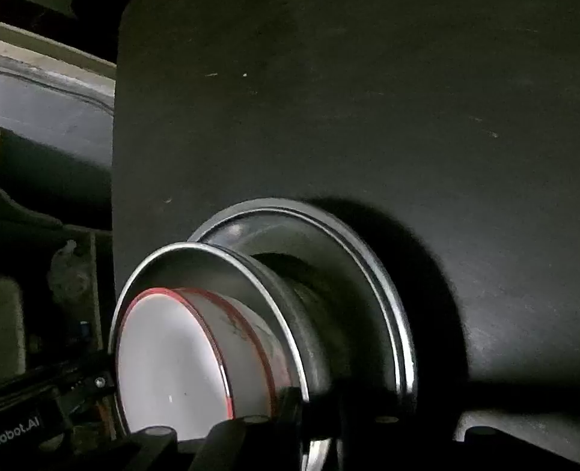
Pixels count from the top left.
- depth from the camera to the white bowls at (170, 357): 15.4 cm
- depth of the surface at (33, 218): 106.3 cm
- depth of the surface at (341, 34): 22.9 cm
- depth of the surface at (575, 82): 14.5 cm
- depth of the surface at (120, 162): 37.1 cm
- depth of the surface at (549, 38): 15.4 cm
